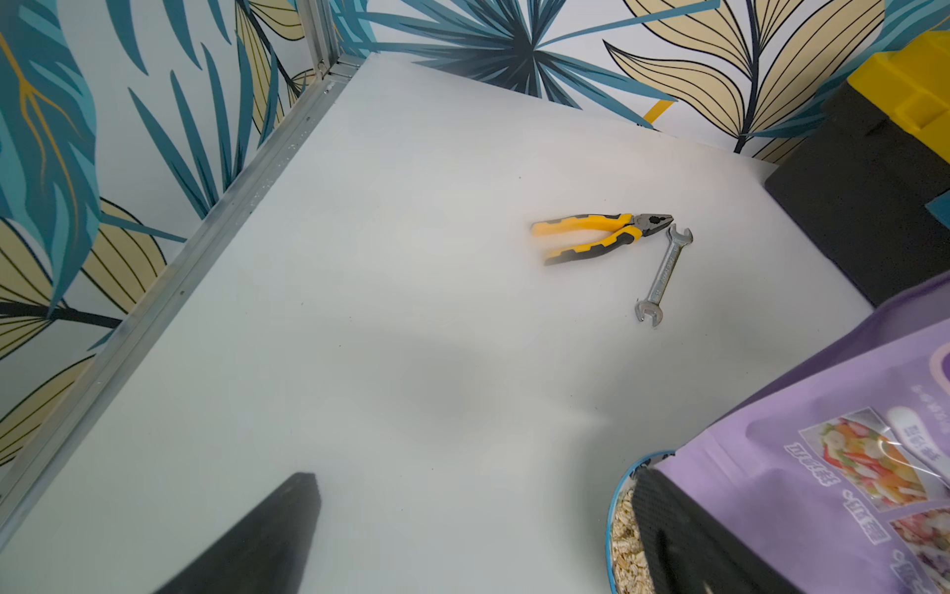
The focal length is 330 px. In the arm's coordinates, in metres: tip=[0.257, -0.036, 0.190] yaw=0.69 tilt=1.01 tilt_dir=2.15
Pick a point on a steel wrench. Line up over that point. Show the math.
Steel wrench: at (648, 308)
Going straight down, the gripper lands at: (434, 495)
Error right in the image ≈ 0.211 m
Error up in the image ≈ 0.158 m
Image right, in the arm's axes = (cos(yaw), sin(yaw)) = (cos(0.69), sin(0.69)) = (0.771, 0.637)
Image up, in the arm's axes = (-sin(yaw), cos(yaw)) = (-0.637, 0.771)
Move = error right * image right + error up * image up = 0.211 * (0.771, 0.637) + 0.158 * (-0.637, 0.771) = (0.062, 0.256) m
Goal = tip + move = (0.257, -0.036) + (0.062, 0.256) = (0.319, 0.220) m
Distance to move = sqrt(0.062^2 + 0.256^2) = 0.263 m
Lined up already (within 0.02 m)? 0.263 >= 0.02, so no
